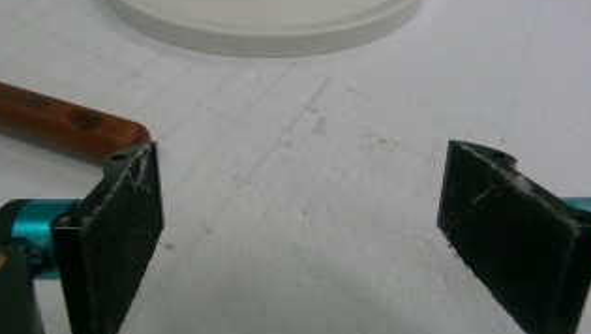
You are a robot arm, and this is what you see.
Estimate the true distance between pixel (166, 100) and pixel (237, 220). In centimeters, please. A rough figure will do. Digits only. 7
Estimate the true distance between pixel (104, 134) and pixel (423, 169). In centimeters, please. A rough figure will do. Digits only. 12
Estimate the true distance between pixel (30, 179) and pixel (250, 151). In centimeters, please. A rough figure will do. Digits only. 8
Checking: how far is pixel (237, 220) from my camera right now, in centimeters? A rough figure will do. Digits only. 14
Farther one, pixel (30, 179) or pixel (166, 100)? pixel (166, 100)
